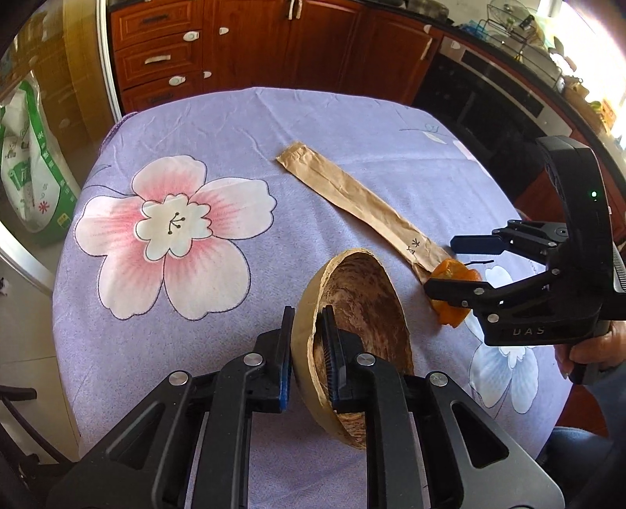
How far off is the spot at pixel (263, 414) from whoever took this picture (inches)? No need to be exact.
~5 in
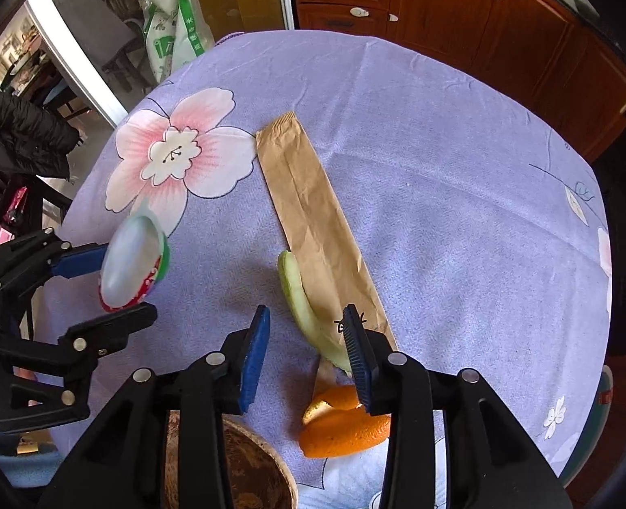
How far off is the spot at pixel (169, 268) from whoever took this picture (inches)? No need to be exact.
~6 in
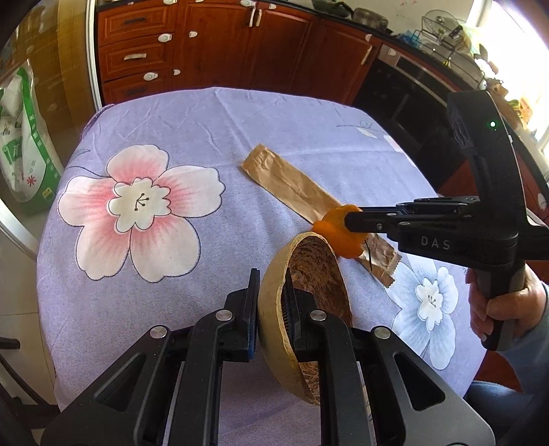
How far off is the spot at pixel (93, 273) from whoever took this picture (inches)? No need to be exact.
~5 in
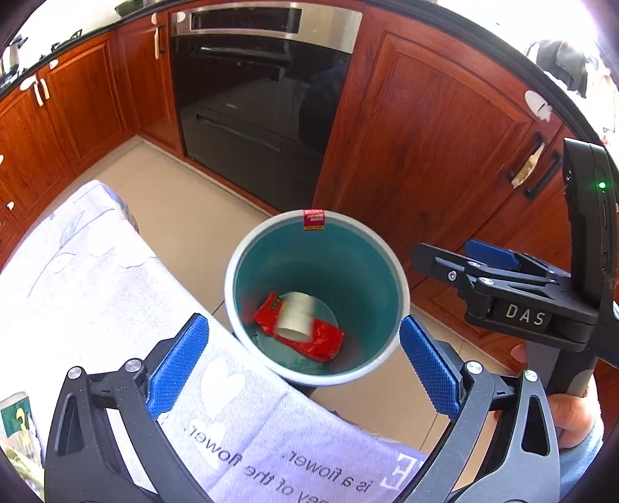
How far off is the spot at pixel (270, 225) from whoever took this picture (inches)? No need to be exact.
~12 in
